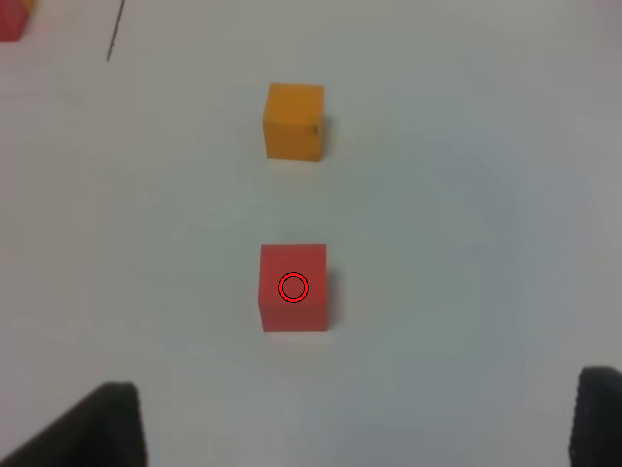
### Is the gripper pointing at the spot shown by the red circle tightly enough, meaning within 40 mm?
no

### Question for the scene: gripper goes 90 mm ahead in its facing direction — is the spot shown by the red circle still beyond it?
yes

